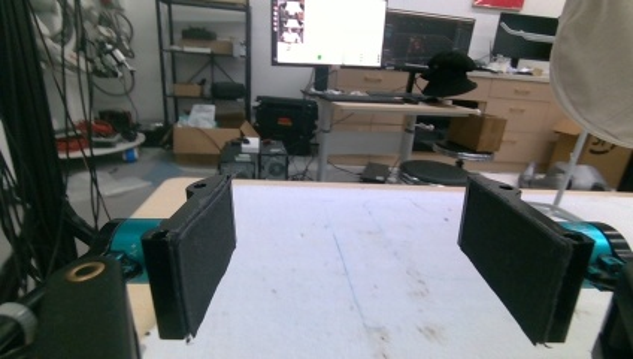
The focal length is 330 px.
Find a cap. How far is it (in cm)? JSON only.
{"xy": [451, 63], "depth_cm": 160.6}
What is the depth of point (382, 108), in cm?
151.2
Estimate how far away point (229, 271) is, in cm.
26.7
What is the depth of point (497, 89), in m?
2.66
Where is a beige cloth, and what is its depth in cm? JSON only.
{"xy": [591, 50], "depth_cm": 23.2}
